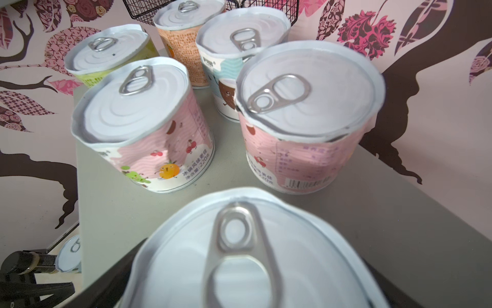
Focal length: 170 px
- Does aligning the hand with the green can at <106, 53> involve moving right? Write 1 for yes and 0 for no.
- 0
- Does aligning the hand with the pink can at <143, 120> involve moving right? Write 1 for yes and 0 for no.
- 0
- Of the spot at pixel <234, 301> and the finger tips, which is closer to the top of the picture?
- the finger tips
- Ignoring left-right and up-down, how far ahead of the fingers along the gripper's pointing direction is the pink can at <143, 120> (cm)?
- 3 centimeters
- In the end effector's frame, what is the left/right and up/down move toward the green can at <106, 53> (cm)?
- 11 centimeters to the left, 9 centimeters up
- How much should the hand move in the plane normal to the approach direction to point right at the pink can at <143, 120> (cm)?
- 5 centimeters to the left, 6 centimeters up
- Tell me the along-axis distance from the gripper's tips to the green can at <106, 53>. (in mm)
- 108 millimeters
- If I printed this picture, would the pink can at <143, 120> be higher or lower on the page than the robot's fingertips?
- higher
